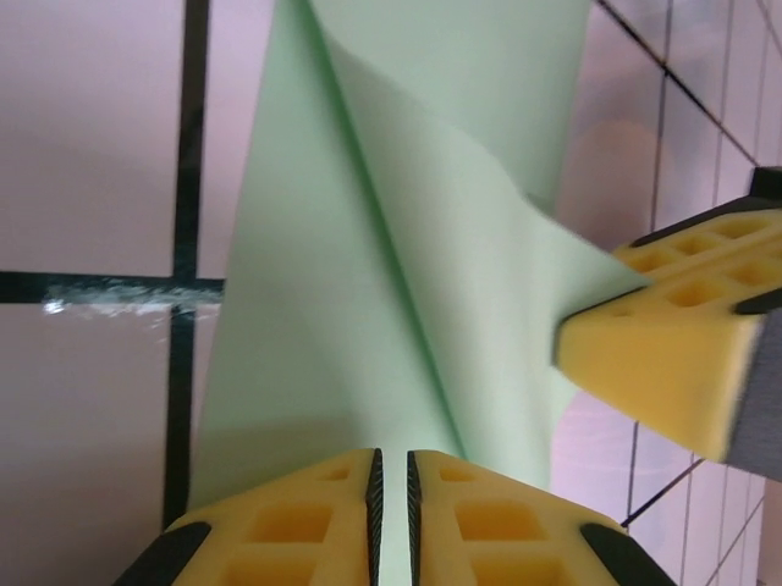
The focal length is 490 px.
What's the distance between the gripper's fingertips and the sheet at pixel (403, 183) in millimetres? Number only. Answer: 56
